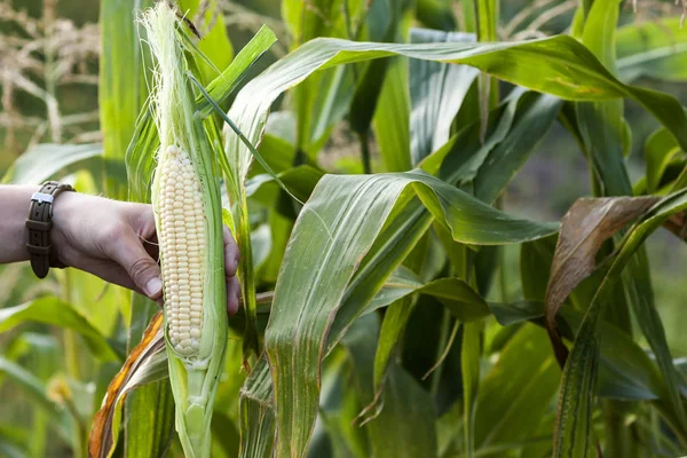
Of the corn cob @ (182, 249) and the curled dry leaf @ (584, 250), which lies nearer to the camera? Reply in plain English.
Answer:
The closer one is the corn cob.
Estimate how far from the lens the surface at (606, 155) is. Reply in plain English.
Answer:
The depth is 1120 millimetres.
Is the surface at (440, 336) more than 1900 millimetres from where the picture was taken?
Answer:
no
